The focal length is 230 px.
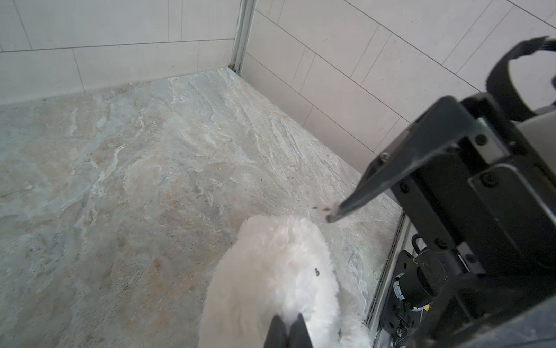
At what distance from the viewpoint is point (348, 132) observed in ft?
2.42

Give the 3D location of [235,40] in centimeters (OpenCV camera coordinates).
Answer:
(-13.7, -40.6, 80.5)

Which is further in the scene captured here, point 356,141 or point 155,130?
point 356,141

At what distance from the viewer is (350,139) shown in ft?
2.44

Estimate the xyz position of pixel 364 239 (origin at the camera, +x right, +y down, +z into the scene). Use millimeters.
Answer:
(203, 145, 523)

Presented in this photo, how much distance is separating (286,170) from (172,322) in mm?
378

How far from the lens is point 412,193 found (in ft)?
0.49

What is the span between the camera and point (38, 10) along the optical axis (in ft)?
1.41

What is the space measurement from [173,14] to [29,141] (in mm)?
402

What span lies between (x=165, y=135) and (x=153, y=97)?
0.12 meters

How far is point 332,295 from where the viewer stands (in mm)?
114

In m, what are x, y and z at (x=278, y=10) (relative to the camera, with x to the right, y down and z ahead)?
(0.004, -0.445, 0.720)

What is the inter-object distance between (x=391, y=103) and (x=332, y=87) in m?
0.18

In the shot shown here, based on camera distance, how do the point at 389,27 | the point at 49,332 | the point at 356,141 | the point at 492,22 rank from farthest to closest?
the point at 356,141 → the point at 389,27 → the point at 492,22 → the point at 49,332

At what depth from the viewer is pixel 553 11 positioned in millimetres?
435

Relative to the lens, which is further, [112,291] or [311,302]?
[112,291]

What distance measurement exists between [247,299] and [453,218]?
0.427 feet

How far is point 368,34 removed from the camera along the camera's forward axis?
2.015 ft

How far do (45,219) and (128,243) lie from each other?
4.38 inches

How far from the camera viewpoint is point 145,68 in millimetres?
622

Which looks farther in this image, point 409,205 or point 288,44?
point 288,44

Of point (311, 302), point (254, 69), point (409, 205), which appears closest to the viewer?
point (311, 302)

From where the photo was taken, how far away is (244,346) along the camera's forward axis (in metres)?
0.09
